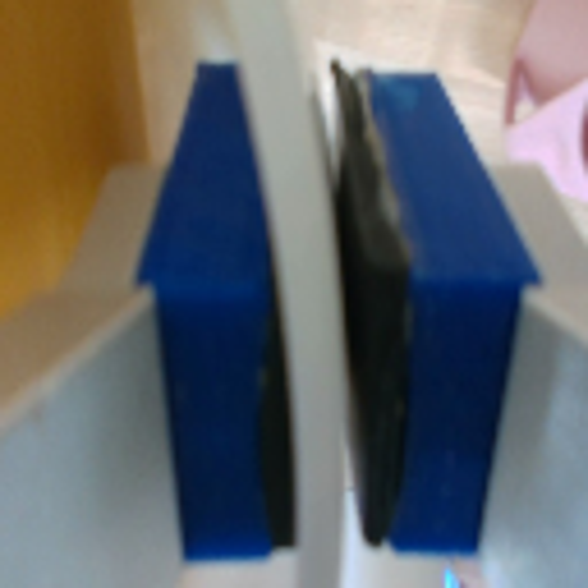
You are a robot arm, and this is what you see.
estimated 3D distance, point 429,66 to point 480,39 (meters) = 0.032
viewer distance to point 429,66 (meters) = 0.360
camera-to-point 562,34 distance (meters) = 0.345
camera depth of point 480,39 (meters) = 0.355
